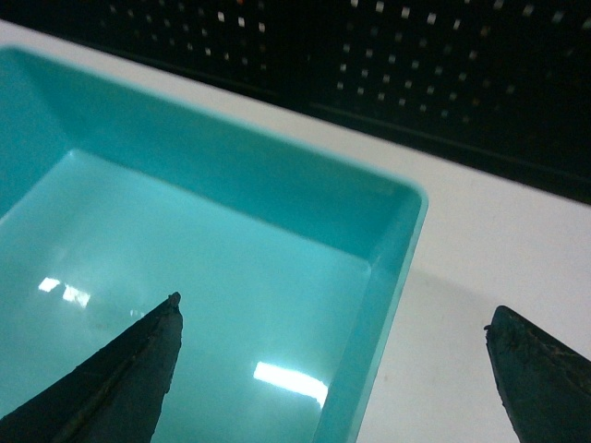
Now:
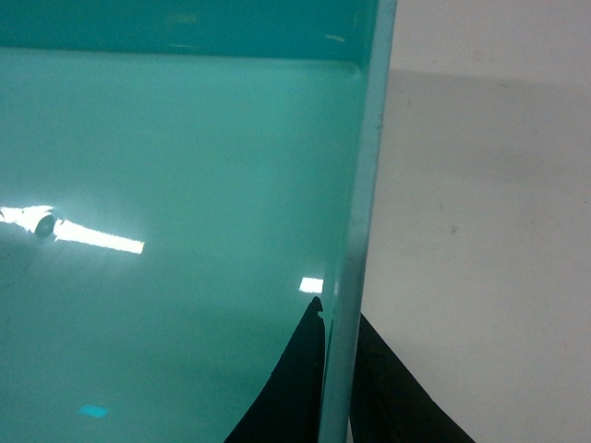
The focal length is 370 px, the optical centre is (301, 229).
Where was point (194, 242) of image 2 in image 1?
[228, 374]
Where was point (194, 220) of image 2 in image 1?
[230, 358]
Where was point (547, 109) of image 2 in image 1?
[461, 316]
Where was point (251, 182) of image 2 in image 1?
[272, 337]
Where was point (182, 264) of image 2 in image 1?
[217, 390]
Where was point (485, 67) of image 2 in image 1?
[427, 281]
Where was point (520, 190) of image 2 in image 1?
[440, 370]
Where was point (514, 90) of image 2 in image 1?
[443, 300]
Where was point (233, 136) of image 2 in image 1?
[263, 301]
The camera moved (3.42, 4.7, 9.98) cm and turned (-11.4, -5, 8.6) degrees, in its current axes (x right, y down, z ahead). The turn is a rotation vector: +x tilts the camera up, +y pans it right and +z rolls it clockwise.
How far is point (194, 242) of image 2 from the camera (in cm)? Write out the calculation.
In image 1: (228, 374)
Lens distortion: small
Corrected for the turn = (228, 374) rotated by (11.4, 5, -8.6) degrees = (280, 300)
Parallax in x = 280 - 194 = 86 px
Pixels from centre = 280 - 301 = -21 px
Depth = (focal length * move right - pixels from centre * move ahead) / parallax = (370 * 3.42 - (-21) * 9.98) / 86 = (1265.4 - (-209.58)) / 86 = 1474.98 / 86 = 17.2 cm
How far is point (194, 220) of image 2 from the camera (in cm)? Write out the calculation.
In image 1: (230, 358)
Lens distortion: small
Corrected for the turn = (230, 358) rotated by (11.4, 5, -8.6) degrees = (279, 285)
Parallax in x = 279 - 194 = 85 px
Pixels from centre = 279 - 301 = -22 px
Depth = (focal length * move right - pixels from centre * move ahead) / parallax = (370 * 3.42 - (-22) * 9.98) / 85 = (1265.4 - (-219.56)) / 85 = 1484.96 / 85 = 17.5 cm
